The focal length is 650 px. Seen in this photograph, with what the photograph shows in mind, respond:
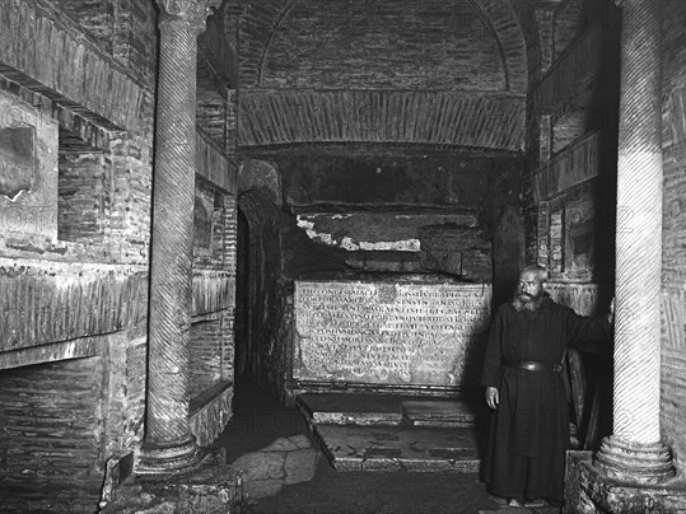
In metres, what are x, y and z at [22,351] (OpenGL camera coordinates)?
(-1.86, -0.55, -3.75)

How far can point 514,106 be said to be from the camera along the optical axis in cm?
856

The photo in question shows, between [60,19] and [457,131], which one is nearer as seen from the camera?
[60,19]

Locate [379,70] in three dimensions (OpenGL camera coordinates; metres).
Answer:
(0.49, 2.48, -8.71)

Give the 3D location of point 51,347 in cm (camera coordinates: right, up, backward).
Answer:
(-181, -56, -402)

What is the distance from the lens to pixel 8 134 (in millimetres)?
3679

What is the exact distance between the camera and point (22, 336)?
142 inches

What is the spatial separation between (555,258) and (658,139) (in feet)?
9.81

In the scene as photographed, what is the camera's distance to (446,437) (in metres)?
7.06

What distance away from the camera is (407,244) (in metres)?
9.04

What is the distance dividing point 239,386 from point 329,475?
11.7 feet

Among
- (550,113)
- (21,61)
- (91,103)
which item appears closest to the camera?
(21,61)

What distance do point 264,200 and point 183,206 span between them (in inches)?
162

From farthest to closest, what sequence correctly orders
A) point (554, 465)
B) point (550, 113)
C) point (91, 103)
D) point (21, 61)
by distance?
1. point (550, 113)
2. point (554, 465)
3. point (91, 103)
4. point (21, 61)

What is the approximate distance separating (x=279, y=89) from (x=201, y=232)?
2499 millimetres

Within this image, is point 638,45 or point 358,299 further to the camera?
point 358,299

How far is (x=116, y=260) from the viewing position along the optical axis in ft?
15.4

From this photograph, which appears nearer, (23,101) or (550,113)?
(23,101)

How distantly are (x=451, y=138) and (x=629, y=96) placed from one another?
13.1ft

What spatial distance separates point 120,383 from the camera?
4726 mm

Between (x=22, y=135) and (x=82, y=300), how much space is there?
1098 millimetres

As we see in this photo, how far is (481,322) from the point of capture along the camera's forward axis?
8.52 meters

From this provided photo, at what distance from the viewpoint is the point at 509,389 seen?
537 centimetres
